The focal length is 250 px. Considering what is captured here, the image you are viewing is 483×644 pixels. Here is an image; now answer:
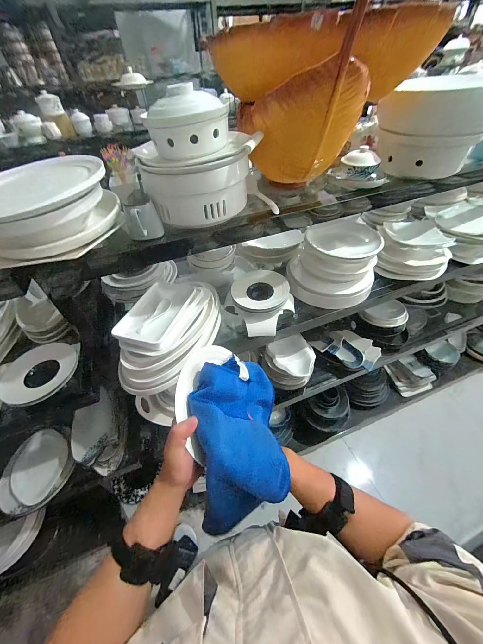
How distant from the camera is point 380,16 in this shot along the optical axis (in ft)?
1.584

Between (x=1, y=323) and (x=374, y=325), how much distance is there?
1488 mm

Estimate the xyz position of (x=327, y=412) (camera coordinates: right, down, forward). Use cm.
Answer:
(45.8, 48.2, 131.2)

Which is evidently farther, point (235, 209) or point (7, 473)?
point (7, 473)

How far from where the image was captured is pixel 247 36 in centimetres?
60.6

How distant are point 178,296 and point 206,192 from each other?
1.058 feet

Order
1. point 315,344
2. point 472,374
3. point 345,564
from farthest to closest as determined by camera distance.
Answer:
point 472,374 > point 315,344 > point 345,564

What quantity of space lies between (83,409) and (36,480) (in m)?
0.274

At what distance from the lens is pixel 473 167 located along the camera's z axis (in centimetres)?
88.5

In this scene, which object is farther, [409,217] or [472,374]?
[472,374]

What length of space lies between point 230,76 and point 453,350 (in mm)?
1919

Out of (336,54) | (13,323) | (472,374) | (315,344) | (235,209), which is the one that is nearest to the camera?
(336,54)

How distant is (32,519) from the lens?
1.040 metres

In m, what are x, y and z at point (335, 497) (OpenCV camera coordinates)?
(0.140, 0.260, 0.364)

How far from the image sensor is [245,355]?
1.034 metres

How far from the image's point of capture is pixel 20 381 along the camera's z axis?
2.344ft

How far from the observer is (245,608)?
0.246 metres

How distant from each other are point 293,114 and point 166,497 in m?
0.746

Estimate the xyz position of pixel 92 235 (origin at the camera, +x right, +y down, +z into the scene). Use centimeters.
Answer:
(-35.0, -20.4, 58.0)

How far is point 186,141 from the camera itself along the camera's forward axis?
0.517 metres

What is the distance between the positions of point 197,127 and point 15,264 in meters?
0.482

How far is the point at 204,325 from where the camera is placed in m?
0.788

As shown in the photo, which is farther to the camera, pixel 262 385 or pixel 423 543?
pixel 262 385
